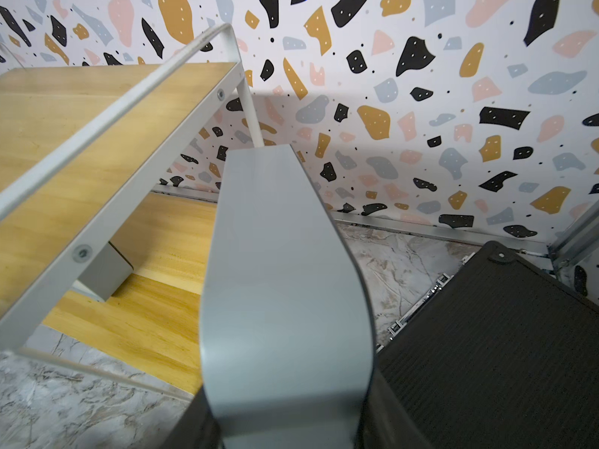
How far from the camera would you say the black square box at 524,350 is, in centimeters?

It's about 29.1 centimeters away.

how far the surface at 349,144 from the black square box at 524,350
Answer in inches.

Roughly 13.4 inches.

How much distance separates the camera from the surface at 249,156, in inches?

Depth: 5.5 inches.

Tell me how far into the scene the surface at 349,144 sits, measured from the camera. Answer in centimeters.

Approximately 42.9 centimeters.

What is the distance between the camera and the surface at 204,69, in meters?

Maybe 0.195 meters.

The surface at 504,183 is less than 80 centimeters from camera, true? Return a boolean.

true

